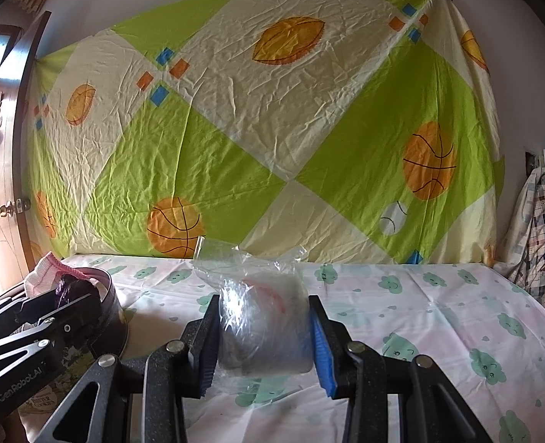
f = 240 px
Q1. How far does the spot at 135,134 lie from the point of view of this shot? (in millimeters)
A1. It's about 433 mm away.

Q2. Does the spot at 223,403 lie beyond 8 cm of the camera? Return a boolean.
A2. true

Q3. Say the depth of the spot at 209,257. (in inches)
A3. The camera is 4.5 in from the spot at 209,257.

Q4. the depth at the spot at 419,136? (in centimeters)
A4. Estimated at 38.3 cm.

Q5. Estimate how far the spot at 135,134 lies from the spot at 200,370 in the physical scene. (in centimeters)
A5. Roughly 52.2 cm in a straight line.

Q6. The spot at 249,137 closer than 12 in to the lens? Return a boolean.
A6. false

